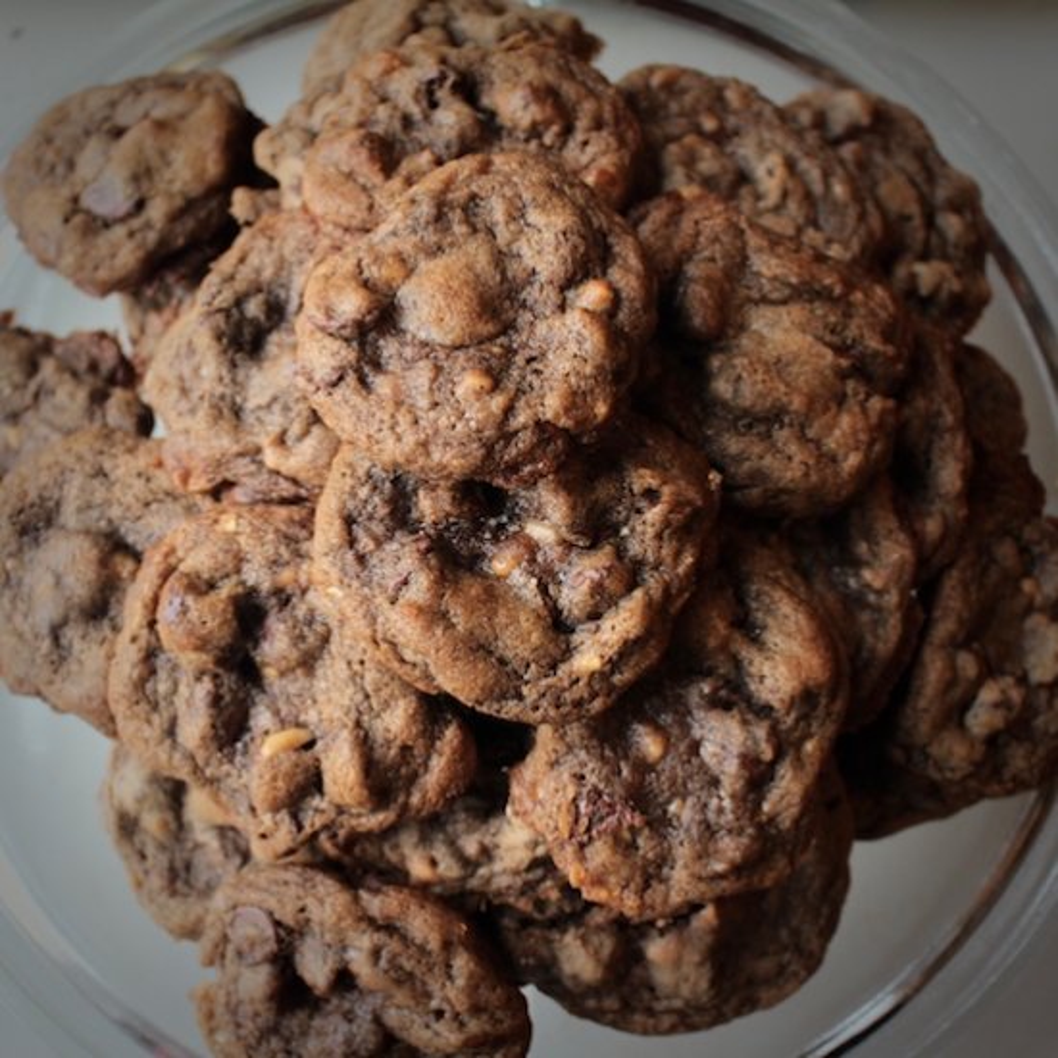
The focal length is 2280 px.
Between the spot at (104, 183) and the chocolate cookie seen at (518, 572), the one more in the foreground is the chocolate cookie seen at (518, 572).
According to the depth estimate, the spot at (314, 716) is 0.425 meters from the camera.
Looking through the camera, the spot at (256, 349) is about 0.444 meters away.
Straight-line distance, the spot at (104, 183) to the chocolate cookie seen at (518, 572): 0.138 meters.
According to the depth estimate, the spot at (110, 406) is 0.490 meters from the camera.
